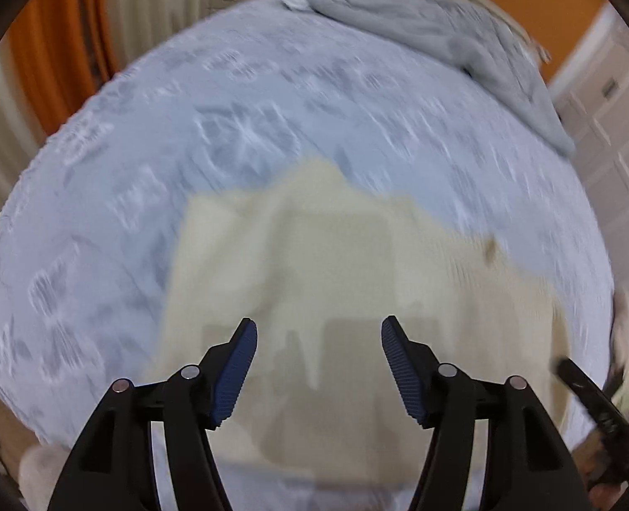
- point (386, 106) distance from viewpoint: 386mm
- point (492, 244) to point (256, 113) dist: 368mm
- proximity winner point (287, 376) vs point (256, 113): point (287, 376)
- front-most of point (492, 244), point (261, 354): point (261, 354)
- depth at point (448, 272): 250mm
- point (204, 79) depth from viewpoint: 316mm
- straight-line distance point (386, 106) to point (204, 79): 313mm
